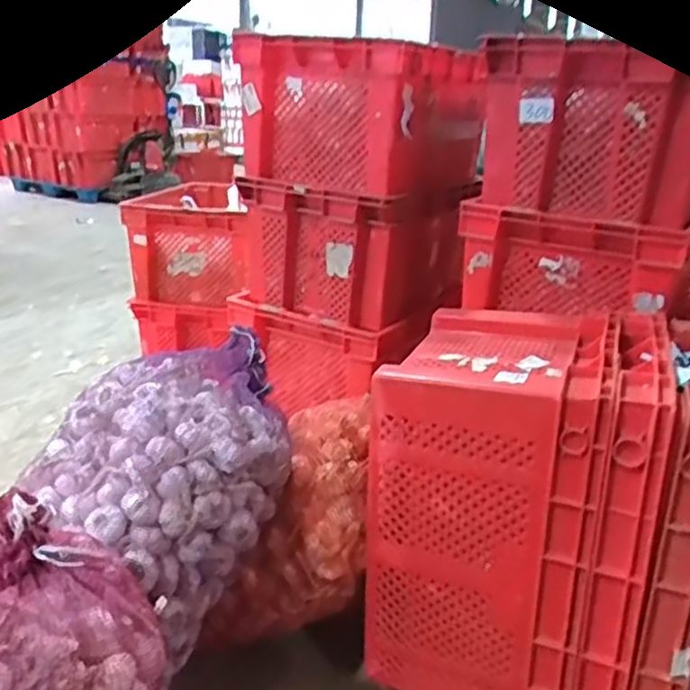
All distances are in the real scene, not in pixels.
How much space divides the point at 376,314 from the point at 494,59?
62.5cm

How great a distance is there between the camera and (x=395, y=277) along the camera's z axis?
169.1 centimetres

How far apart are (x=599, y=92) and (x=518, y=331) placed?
1.592 ft

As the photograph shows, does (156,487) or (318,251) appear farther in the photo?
(318,251)

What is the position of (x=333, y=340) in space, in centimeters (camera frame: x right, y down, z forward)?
(-2.8, -1.2, 171.8)

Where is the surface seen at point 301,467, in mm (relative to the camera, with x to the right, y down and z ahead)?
(-71, 198, 1128)

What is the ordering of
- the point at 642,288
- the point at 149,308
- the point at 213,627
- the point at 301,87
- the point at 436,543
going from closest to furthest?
the point at 436,543
the point at 213,627
the point at 642,288
the point at 301,87
the point at 149,308

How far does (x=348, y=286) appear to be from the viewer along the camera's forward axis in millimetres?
1664

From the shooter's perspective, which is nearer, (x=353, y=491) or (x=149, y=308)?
(x=353, y=491)

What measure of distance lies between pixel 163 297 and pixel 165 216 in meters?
0.27

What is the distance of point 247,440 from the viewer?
3.241ft

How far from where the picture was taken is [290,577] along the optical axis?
1.12 meters

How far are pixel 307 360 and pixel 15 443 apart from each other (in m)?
0.97

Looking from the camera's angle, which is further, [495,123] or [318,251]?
[318,251]

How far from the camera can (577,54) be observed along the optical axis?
126.7 cm

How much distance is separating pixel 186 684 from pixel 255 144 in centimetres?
119.2

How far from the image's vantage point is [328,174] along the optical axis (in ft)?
5.50

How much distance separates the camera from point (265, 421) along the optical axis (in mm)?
1056

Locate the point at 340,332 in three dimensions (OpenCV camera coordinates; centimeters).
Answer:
(-1.2, -3.0, 171.8)

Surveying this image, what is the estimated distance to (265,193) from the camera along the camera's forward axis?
1689 mm

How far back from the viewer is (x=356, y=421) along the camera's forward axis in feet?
4.06

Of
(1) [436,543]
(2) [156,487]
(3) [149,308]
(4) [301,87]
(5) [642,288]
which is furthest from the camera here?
(3) [149,308]

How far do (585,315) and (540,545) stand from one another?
45.7 centimetres
